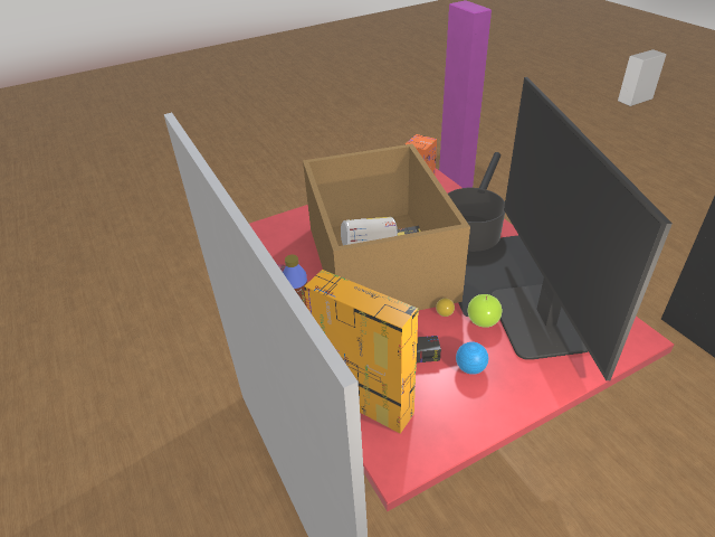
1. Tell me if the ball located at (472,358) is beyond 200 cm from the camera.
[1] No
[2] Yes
1
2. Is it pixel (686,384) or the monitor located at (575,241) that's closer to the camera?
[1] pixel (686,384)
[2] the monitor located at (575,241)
2
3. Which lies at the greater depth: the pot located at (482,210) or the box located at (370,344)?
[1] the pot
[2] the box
1
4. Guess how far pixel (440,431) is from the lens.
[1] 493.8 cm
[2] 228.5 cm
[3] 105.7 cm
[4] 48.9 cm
3
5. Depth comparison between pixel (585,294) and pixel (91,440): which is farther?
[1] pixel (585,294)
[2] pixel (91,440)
2
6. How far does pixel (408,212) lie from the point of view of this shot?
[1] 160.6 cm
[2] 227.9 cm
1
